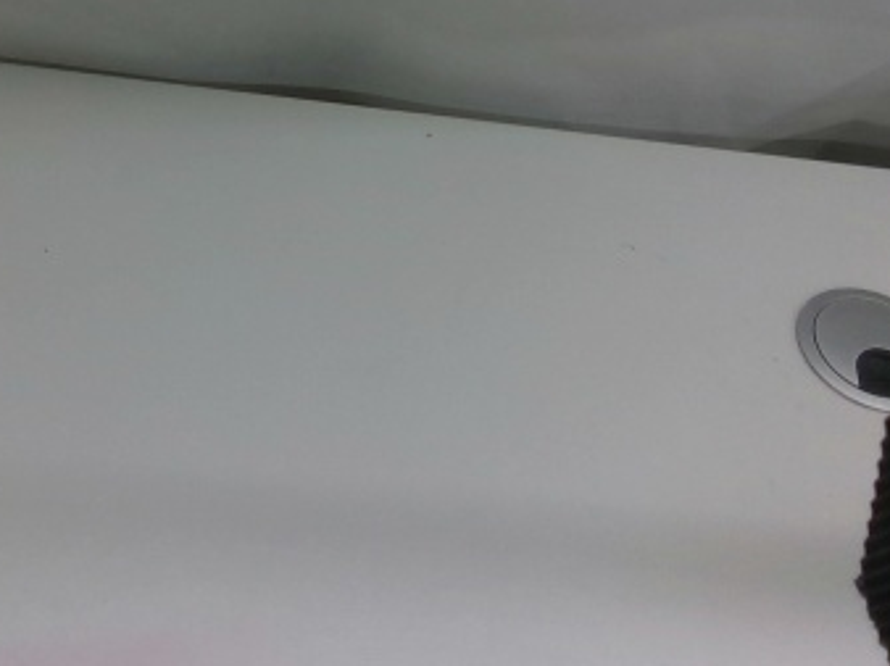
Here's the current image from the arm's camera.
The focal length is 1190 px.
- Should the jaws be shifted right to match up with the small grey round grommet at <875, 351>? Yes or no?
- Yes
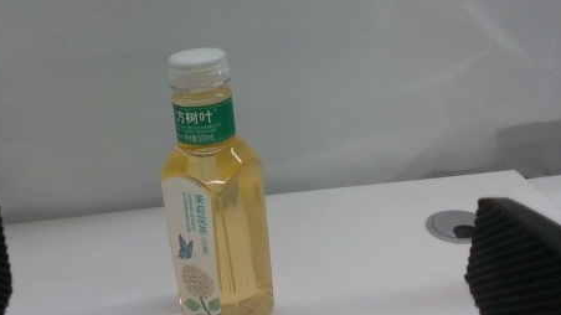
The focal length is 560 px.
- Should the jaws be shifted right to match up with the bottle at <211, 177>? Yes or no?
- No
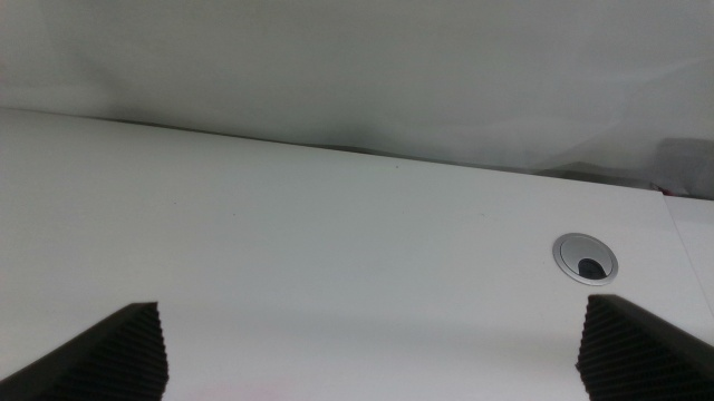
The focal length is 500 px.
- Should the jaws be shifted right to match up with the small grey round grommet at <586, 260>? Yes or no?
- Yes
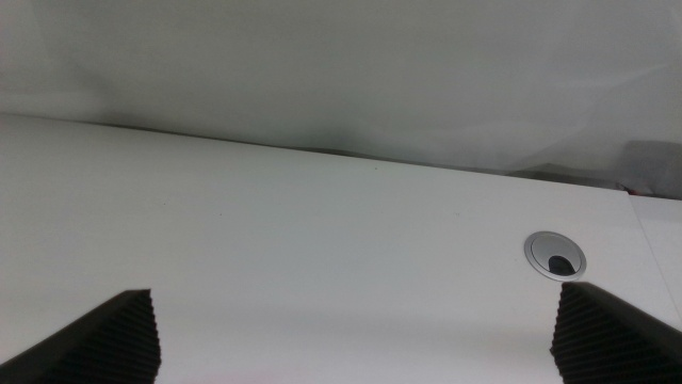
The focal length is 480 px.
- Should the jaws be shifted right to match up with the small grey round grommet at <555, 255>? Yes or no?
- Yes
